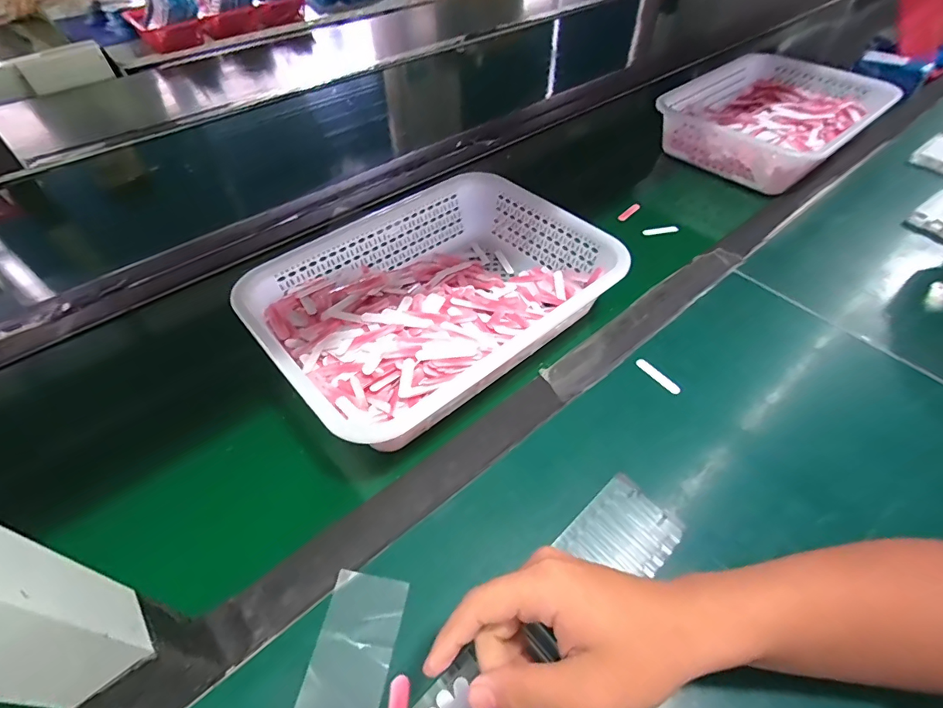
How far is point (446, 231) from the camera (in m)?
0.47
